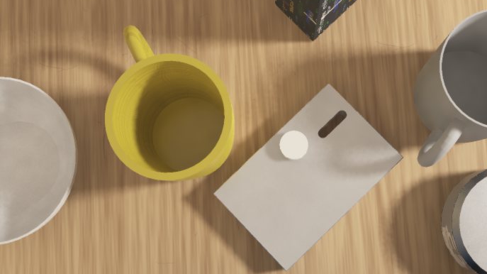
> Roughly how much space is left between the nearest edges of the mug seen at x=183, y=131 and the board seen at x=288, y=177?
1.2 cm
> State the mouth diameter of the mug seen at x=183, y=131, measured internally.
7.3 cm
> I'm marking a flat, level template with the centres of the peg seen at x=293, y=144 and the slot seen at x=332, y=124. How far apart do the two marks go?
3.4 cm
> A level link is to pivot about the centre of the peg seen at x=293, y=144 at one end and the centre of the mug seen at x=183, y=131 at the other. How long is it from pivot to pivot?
8.3 cm
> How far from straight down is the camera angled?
9°
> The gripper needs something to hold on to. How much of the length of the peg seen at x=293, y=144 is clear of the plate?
0.8 cm
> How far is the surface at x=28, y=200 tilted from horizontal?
0°
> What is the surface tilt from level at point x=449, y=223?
89°
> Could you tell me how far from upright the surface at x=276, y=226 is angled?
90°
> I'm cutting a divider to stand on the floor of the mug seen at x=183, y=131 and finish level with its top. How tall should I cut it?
8.4 cm
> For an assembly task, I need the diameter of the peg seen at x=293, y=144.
2.1 cm
